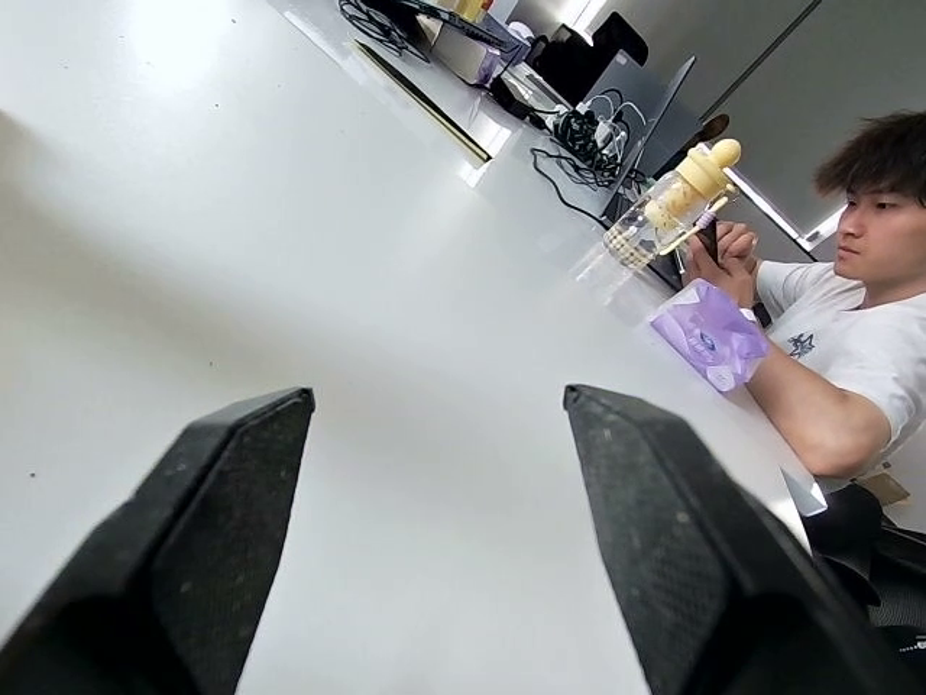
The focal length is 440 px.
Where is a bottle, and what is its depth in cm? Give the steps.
Location: (660, 217)
Opposite edges: (659, 181), (695, 220)
Size in pixels = sqrt((695 - 659)^2 + (220 - 181)^2) = 53 px
Actual size ≈ 7.2 cm
Distance = focal length * actual size / size in pixels = 440 * 7.2 / 53 = 59.8 cm
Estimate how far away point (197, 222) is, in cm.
20.6
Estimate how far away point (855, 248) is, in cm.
67.4
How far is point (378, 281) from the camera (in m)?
0.26
